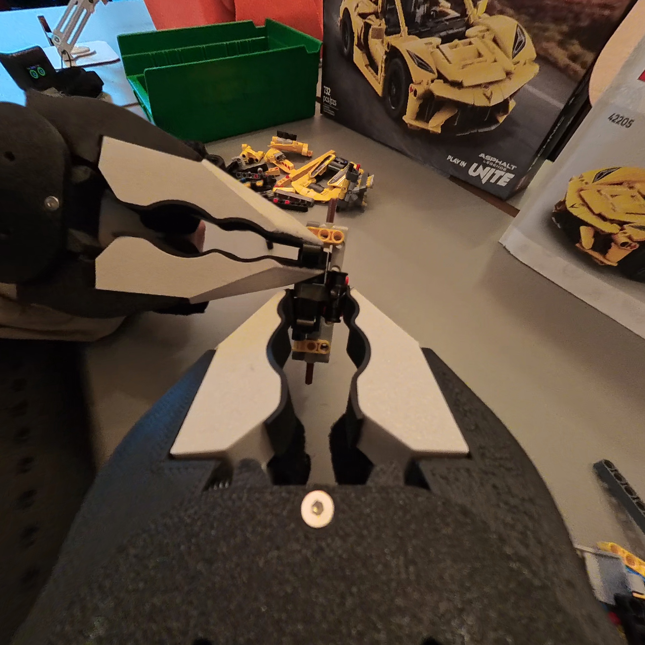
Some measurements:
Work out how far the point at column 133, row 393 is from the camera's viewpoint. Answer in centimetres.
Roughly 22.0 centimeters.
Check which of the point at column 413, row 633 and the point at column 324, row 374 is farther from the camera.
The point at column 324, row 374.
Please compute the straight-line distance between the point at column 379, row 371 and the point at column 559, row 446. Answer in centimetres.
Roughly 20.8 centimeters.
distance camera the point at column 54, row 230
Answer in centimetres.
Roughly 11.4 centimeters.
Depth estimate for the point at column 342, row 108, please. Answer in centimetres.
Roughly 48.0 centimeters.
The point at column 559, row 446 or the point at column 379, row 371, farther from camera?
The point at column 559, row 446.
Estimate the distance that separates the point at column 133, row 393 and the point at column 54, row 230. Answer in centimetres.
Roughly 14.9 centimeters.
